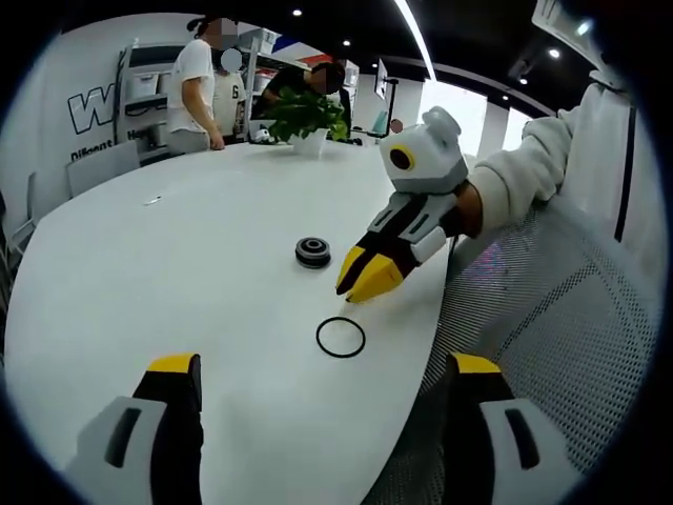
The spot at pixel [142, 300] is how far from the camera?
around 17.4 cm
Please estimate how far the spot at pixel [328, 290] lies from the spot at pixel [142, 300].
around 21.3 cm
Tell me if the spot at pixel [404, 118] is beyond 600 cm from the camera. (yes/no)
no
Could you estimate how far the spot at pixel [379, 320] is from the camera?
around 21.0 cm
